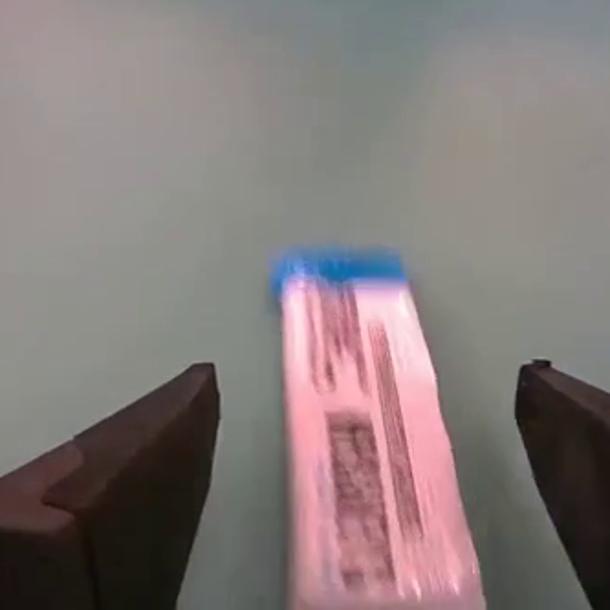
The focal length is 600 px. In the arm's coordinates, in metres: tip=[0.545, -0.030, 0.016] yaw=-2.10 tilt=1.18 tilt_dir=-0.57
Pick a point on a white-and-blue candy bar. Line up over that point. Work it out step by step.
White-and-blue candy bar: at (367, 446)
Going straight down, the gripper lands at: (363, 420)
Gap right in the picture ≈ -0.001 m
Gap up in the picture ≈ -0.005 m
Picture right, in the arm's axes = (cos(yaw), sin(yaw)) = (cos(-2.10), sin(-2.10)) = (-0.505, -0.863)
Picture up, in the arm's axes = (-sin(yaw), cos(yaw)) = (0.863, -0.505)
Move = gap right * picture right + gap up * picture up = -0.001 * (-0.505, -0.863) + (-0.005) * (0.863, -0.505) = (-0.004, 0.003) m
Target = tip + move = (0.545, -0.030) + (-0.004, 0.003) = (0.541, -0.027) m
Distance to move = sqrt((-0.004)^2 + 0.003^2) = 0.005 m
Lined up before moving (within 0.02 m)? 0.005 < 0.02, so yes
